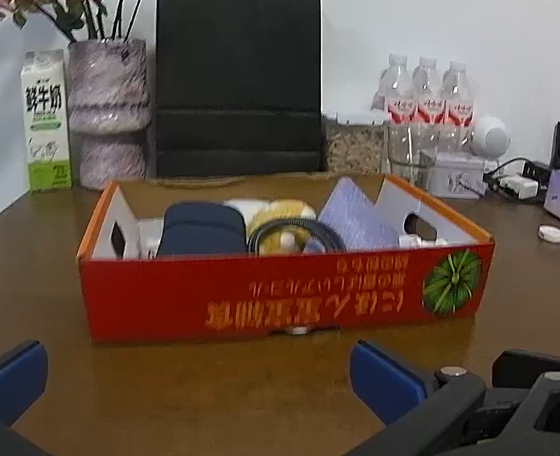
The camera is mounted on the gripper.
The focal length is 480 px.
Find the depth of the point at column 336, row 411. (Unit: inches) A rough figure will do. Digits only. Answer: 11
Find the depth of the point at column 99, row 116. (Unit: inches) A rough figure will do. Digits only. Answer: 27
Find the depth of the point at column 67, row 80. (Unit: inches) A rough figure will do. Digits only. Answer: 27
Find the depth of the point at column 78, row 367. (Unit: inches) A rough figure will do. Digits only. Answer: 12
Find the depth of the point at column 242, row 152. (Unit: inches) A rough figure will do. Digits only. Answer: 29
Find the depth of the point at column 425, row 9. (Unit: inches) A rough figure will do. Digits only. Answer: 31
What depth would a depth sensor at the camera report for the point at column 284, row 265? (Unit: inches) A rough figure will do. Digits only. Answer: 13
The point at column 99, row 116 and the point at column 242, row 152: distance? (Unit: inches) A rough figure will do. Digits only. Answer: 9
